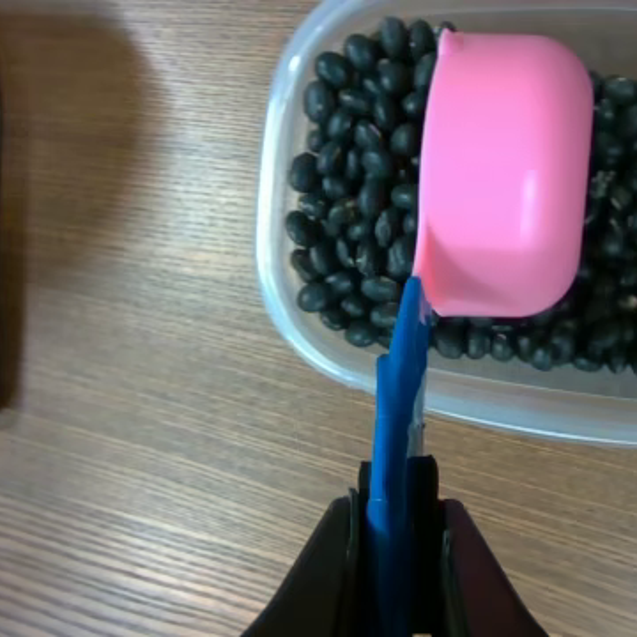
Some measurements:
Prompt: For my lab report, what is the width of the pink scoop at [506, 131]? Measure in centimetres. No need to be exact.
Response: approx. 4 centimetres

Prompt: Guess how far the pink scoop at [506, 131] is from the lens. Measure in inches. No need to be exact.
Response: approx. 5 inches

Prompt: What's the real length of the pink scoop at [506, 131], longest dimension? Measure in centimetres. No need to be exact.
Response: approx. 7 centimetres

